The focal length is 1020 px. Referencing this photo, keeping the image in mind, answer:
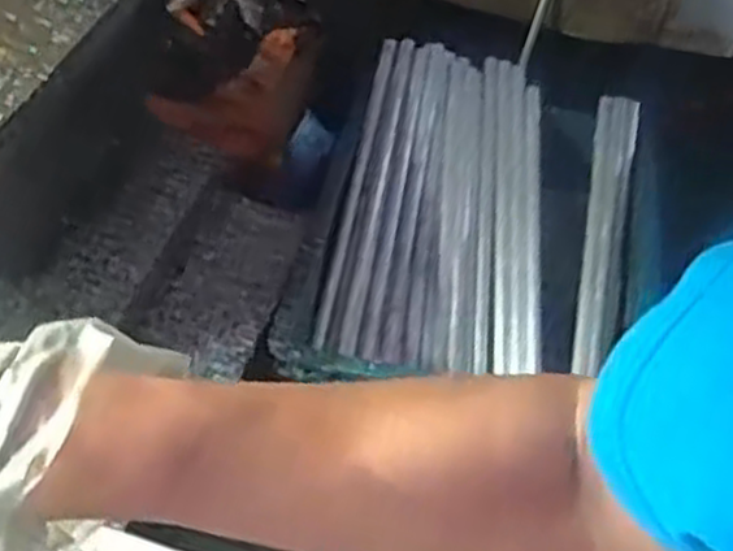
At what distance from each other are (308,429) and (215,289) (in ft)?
1.200

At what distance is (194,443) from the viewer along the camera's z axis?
0.354m

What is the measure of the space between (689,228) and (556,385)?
145.8cm

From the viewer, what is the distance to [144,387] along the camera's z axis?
14.23 inches

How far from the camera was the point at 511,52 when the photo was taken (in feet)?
4.830

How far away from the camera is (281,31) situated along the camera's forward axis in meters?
0.963

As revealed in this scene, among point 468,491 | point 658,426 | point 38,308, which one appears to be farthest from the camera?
point 38,308

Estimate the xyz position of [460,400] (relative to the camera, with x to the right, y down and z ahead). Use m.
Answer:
(0.035, 0.046, 0.385)

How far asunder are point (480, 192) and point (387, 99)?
112 millimetres

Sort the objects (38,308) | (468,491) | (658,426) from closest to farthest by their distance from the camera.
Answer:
(658,426)
(468,491)
(38,308)

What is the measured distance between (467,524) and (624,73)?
1.170 metres

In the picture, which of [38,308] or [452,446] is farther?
[38,308]

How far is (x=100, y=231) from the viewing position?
666mm

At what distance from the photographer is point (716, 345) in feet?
1.123

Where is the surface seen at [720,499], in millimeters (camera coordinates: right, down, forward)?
(107, 67, 317)

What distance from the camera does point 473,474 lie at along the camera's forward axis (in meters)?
0.369

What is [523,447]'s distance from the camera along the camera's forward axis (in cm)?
36.9

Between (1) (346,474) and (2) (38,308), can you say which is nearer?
(1) (346,474)

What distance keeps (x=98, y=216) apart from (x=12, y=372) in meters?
0.342

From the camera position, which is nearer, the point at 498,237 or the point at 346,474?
the point at 346,474

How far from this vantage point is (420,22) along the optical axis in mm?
1567

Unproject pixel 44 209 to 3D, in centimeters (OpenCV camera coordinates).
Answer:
(-20.4, -4.3, 64.7)

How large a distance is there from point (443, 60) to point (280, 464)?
22.87 inches
